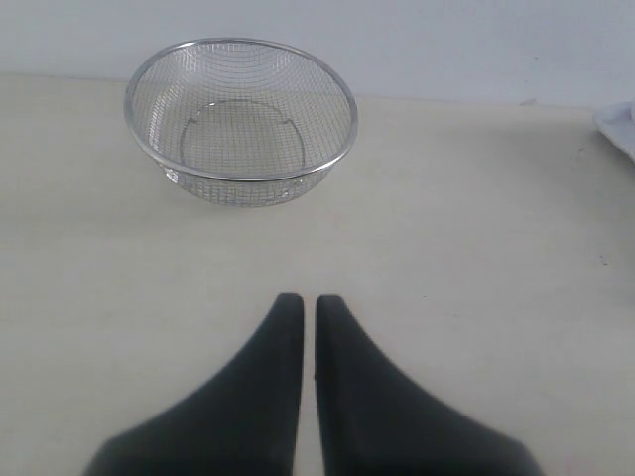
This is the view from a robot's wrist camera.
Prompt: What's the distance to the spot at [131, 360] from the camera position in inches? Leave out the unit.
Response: 12

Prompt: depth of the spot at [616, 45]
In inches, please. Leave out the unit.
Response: 25

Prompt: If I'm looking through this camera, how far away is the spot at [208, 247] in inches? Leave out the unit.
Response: 16

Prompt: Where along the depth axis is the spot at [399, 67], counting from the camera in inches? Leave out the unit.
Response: 25

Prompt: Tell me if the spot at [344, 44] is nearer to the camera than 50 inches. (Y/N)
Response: Y

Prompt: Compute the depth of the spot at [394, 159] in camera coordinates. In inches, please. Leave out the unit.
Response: 21

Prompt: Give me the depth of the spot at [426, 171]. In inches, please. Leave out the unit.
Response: 21

